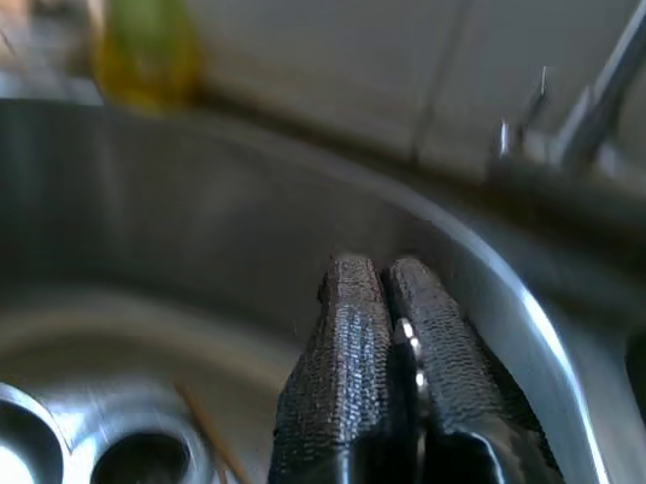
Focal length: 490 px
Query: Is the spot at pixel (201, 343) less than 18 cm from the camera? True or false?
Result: False.
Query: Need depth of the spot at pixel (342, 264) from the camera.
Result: About 8.9 cm from the camera.
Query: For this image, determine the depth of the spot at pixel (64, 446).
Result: 32.7 cm or so.
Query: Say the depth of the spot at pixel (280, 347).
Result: Approximately 42.7 cm.
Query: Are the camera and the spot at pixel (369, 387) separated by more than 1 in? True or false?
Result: True.
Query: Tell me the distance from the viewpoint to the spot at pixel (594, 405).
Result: About 21.8 cm from the camera.
